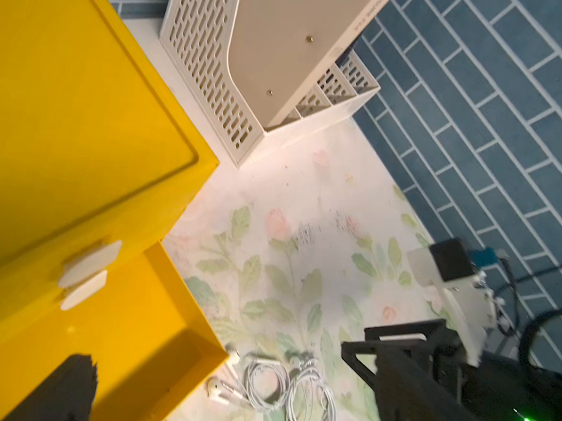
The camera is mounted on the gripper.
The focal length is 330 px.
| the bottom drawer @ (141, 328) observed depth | 36 centimetres |
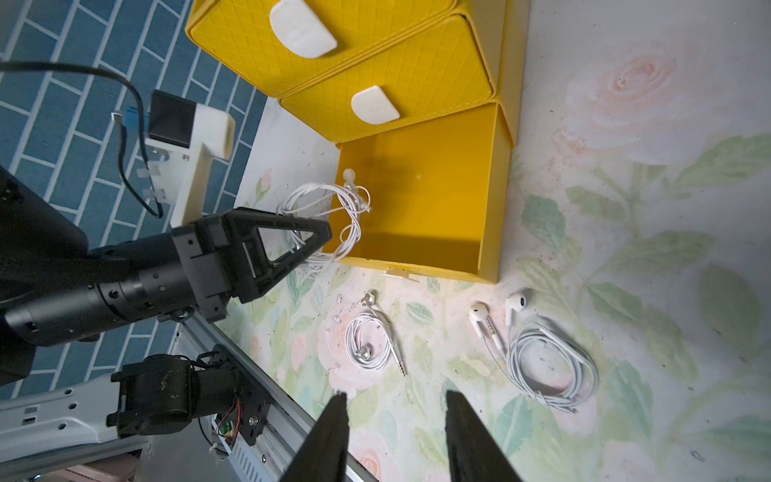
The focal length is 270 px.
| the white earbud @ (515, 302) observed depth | 24 centimetres |
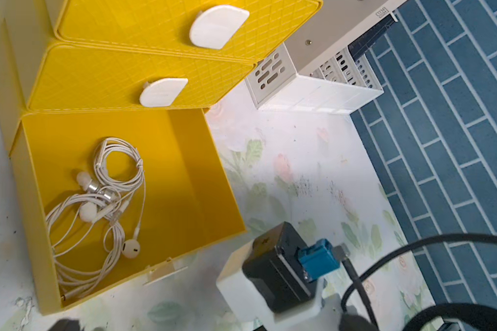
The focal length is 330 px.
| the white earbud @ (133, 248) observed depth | 30 centimetres |
